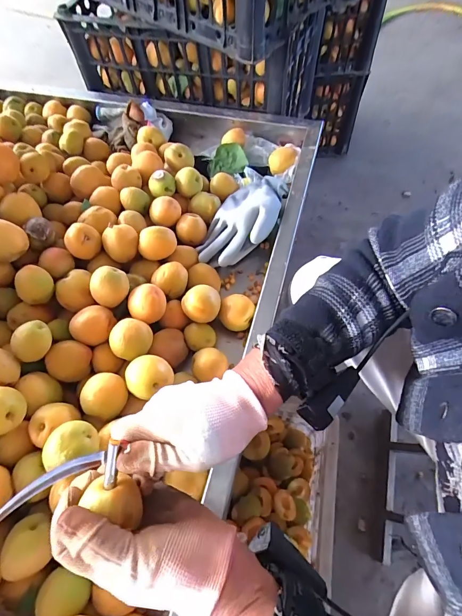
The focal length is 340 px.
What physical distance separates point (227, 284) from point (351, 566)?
2.000 feet

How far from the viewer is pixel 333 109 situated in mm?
1248

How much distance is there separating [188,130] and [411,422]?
0.680 meters

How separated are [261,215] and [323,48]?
91.2 centimetres

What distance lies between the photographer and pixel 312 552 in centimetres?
51.8

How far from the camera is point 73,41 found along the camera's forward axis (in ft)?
2.219

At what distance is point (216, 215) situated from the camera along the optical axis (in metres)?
0.553

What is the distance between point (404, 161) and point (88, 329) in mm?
1362

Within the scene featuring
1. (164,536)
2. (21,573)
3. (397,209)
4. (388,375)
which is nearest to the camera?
(164,536)

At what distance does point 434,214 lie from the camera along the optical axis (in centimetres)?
27.9

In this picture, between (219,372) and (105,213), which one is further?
(105,213)

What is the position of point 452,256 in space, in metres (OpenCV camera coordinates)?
(0.163, -0.038, 0.248)

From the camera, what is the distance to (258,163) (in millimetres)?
657

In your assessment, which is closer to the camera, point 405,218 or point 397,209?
point 405,218

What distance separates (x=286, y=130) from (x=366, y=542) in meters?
0.859

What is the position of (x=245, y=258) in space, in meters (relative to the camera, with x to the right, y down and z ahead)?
(0.024, -0.083, 0.560)

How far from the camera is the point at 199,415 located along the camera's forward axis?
277mm

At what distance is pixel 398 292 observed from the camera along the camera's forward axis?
0.326 metres

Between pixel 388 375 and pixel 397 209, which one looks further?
pixel 397 209

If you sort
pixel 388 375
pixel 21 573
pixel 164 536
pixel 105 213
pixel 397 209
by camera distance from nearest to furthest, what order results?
pixel 164 536, pixel 21 573, pixel 388 375, pixel 105 213, pixel 397 209

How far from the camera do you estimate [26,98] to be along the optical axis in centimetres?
73.1

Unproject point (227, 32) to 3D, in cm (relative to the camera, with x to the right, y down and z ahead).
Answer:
(-0.6, -44.5, 54.6)

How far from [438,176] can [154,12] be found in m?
1.176
